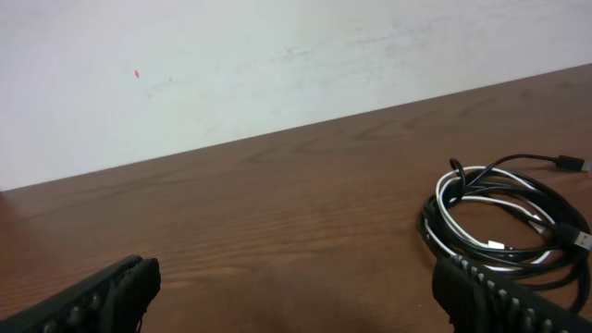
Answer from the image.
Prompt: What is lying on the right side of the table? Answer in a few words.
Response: Coiled black and white cables

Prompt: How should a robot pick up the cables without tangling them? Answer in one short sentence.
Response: Grip the whole bundle gently and lift it slowly, without pulling on a single loose end.

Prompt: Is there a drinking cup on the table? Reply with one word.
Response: No

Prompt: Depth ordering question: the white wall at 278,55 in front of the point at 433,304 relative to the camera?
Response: No

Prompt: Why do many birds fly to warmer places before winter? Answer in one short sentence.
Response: They leave because food becomes scarce in the cold months.

